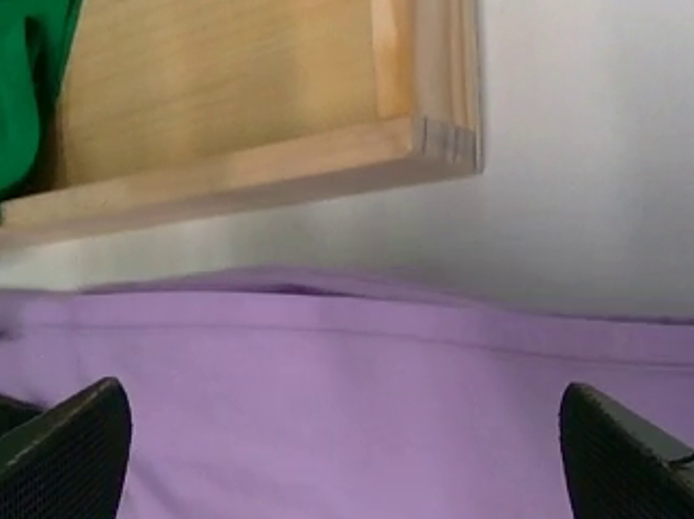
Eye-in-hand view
[request] How far off is pixel column 412, row 360 from whoever took this picture?
[reply] about 32 cm
[request] What's the z-distance of pixel column 684, row 179 from the camera?
[reply] about 29 cm
[request] Do you think pixel column 126, row 246 or pixel column 328, row 186 is closer to the camera?
[reply] pixel column 328, row 186
[request] Depth of pixel column 574, row 319 from the viewer?
[reply] about 29 cm
[request] I want to know how far pixel column 574, row 427 is from pixel column 328, row 186.
[reply] about 23 cm
[request] how far between pixel column 684, row 179 and pixel column 460, row 492
[reply] about 14 cm
[request] Compare the depth of pixel column 460, row 492 and pixel column 574, row 427; which is closer to the camera?
[reply] pixel column 574, row 427
